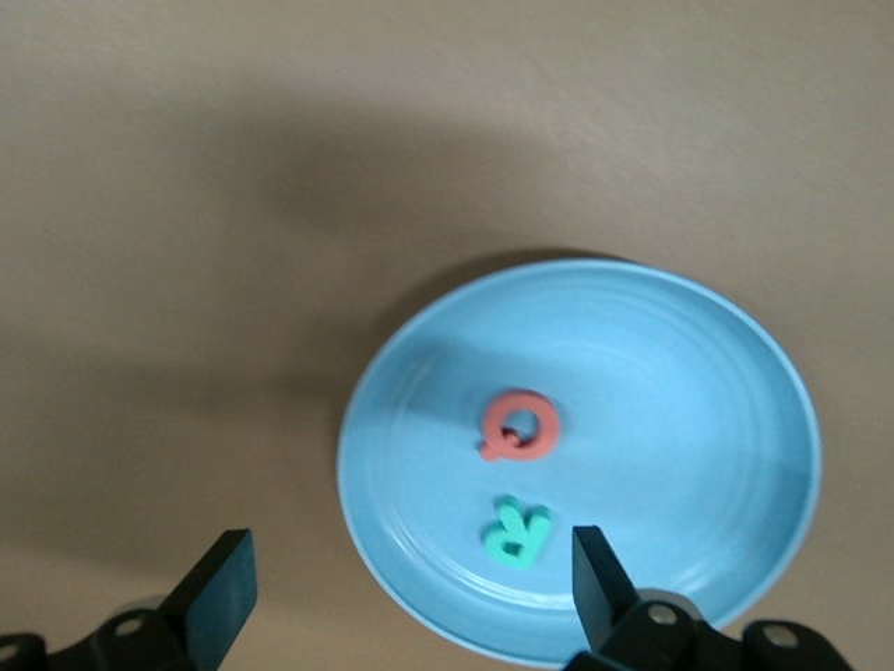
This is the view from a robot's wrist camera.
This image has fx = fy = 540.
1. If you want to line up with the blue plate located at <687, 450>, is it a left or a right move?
right
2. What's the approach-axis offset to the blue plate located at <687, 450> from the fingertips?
7.2 cm
